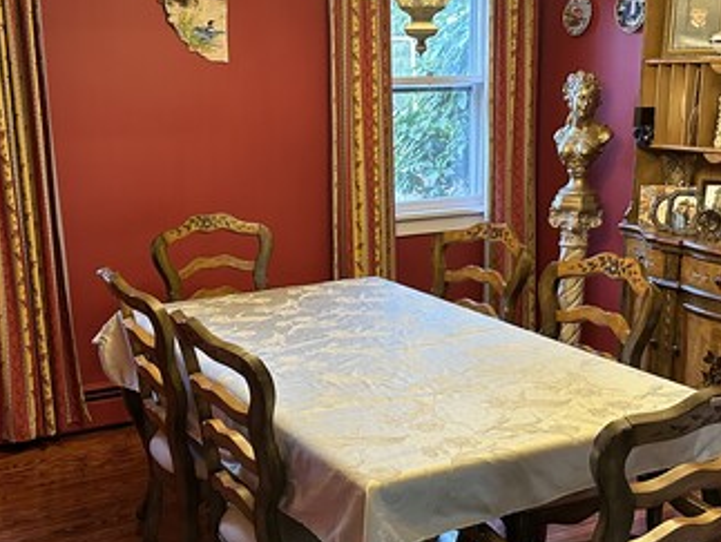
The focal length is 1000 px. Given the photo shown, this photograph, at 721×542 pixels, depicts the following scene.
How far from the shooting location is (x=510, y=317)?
10.9 ft

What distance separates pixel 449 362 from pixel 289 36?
92.3 inches

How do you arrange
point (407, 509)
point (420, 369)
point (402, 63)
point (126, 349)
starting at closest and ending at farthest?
point (407, 509) < point (420, 369) < point (126, 349) < point (402, 63)

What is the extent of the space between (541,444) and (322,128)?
2.84 m

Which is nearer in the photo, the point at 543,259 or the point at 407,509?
the point at 407,509

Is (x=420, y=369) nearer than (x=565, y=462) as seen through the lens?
No

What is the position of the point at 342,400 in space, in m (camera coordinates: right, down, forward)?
(-0.04, 0.31, 2.38)

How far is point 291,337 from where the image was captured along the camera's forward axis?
9.66ft

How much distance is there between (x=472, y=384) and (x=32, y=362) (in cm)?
227

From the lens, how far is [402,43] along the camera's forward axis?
16.1 ft

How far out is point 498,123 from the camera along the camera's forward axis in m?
5.03

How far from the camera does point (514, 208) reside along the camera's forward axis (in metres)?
5.16

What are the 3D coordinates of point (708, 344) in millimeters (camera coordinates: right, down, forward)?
(1306, 278, 3761)

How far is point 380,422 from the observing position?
7.32 feet

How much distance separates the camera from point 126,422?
4.39 m

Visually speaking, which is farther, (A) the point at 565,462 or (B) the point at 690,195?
(B) the point at 690,195

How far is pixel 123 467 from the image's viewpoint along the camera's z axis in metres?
3.93

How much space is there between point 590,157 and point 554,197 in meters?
0.49

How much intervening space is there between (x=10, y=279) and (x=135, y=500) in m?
1.06

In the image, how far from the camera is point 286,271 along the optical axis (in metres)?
4.72

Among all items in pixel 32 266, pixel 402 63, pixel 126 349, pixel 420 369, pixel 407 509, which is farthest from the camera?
pixel 402 63

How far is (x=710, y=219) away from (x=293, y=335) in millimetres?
1948

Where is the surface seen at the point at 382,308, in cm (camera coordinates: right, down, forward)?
(7, 13, 327)
